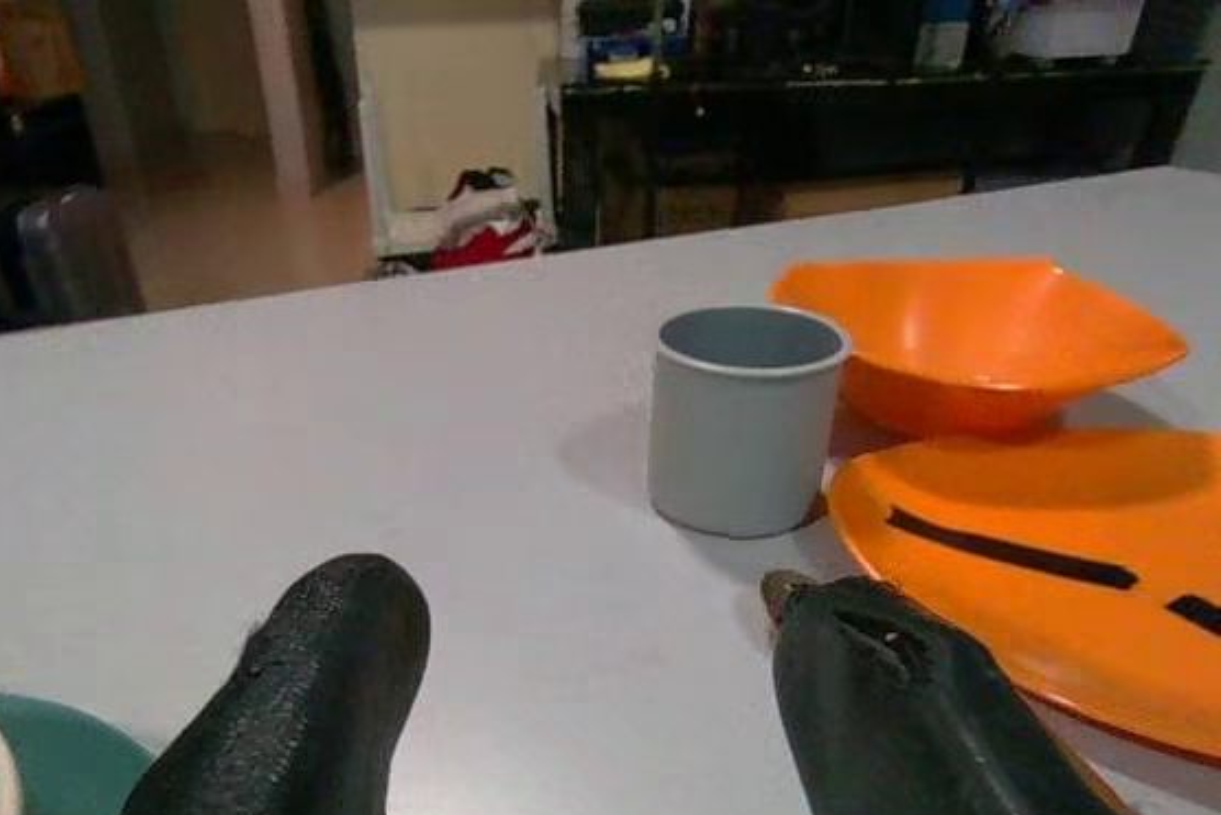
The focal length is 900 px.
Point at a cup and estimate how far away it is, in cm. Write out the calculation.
Pixel: (745, 374)
Endpoints: (654, 406), (827, 431)
Size in the image = √((827 - 654)² + (431 - 406)²) = 175 px
True size ≈ 7.3 cm
Distance = focal length × true size / size in the image = 900 × 7.3 / 175 = 37.5 cm
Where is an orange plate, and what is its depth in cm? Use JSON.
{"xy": [1165, 675], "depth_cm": 31.0}
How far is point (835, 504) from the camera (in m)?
0.37
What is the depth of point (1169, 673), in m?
0.31
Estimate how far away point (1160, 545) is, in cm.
37.4
